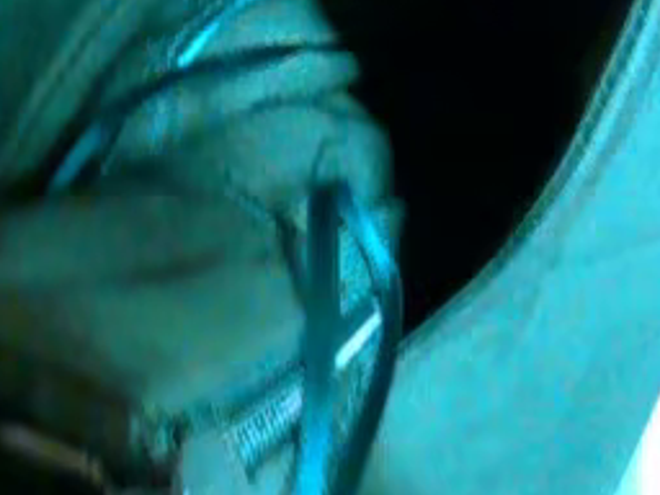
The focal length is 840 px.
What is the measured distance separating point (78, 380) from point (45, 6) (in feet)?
0.221

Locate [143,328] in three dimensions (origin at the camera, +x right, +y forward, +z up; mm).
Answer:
(-16, 70, -7)

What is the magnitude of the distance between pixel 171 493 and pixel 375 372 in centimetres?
3.8

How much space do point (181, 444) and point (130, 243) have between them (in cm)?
2.7

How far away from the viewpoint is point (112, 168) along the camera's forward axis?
0.113 m

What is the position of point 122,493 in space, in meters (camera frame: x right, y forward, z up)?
(-0.016, 0.060, -0.019)

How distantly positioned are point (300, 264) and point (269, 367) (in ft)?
0.056

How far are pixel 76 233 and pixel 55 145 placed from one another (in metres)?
0.036

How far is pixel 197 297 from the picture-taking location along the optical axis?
7.7 centimetres

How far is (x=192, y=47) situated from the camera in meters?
0.126

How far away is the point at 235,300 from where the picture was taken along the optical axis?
0.262 ft

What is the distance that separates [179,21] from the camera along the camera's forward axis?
0.125m

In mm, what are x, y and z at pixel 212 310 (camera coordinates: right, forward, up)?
(-11, 77, -6)

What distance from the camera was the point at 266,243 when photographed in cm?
9.1

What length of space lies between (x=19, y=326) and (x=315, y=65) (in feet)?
0.278

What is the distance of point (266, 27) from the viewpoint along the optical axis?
135 millimetres

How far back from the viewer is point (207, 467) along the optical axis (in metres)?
0.065

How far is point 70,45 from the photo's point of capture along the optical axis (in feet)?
0.373
